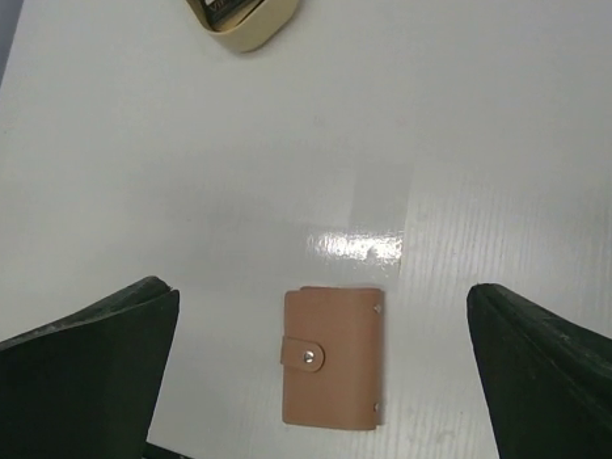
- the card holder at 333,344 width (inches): 3
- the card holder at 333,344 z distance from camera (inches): 16
